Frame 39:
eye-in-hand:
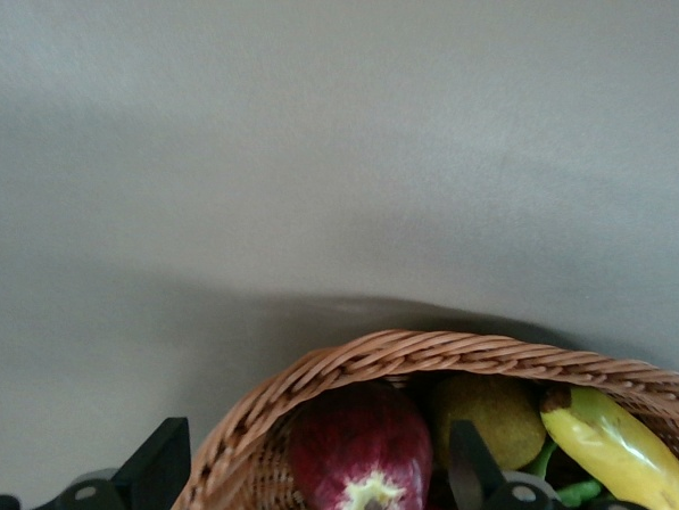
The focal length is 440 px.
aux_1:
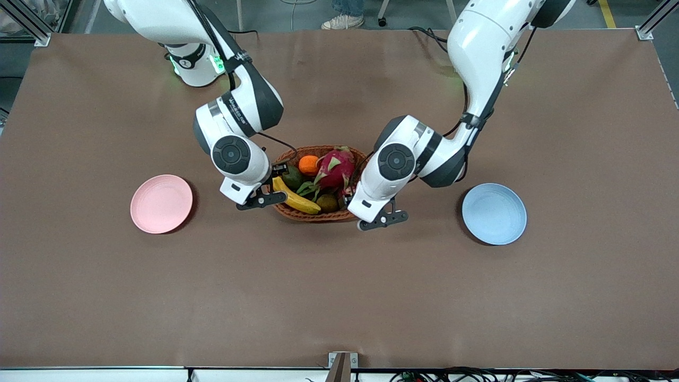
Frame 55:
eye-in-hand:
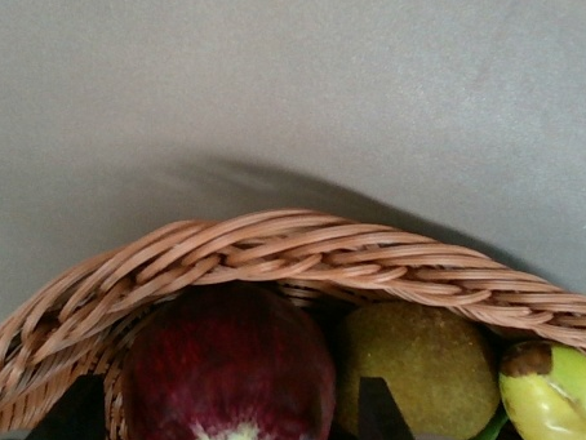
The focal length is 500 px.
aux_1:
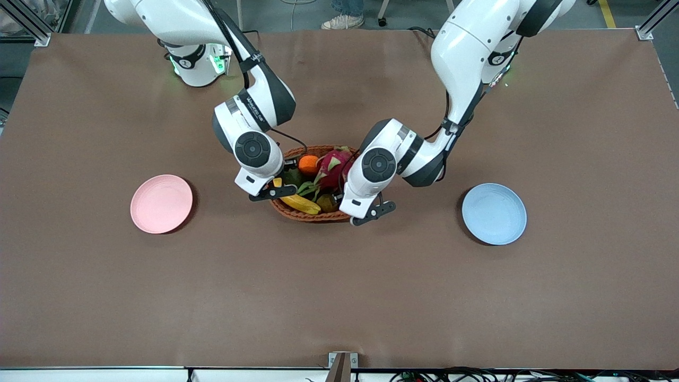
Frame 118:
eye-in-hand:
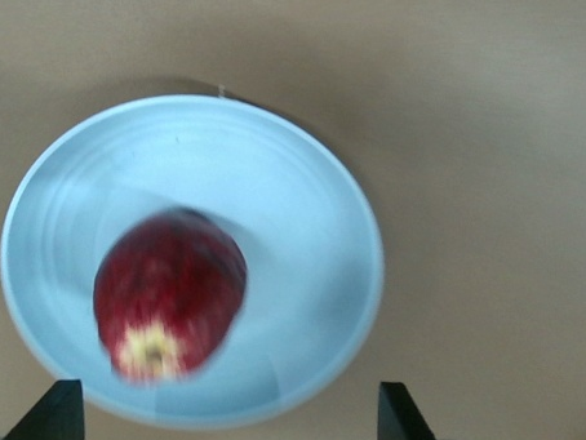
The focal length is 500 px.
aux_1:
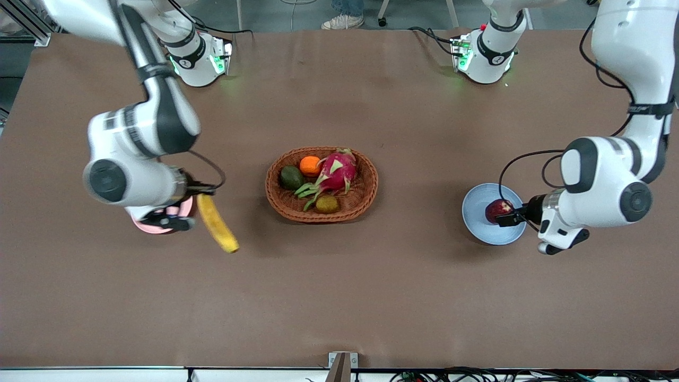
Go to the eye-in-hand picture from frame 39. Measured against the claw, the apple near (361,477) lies right.
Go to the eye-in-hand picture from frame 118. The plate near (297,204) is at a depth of 11 inches.
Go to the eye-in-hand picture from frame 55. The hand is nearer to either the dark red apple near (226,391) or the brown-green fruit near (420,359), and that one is the dark red apple.
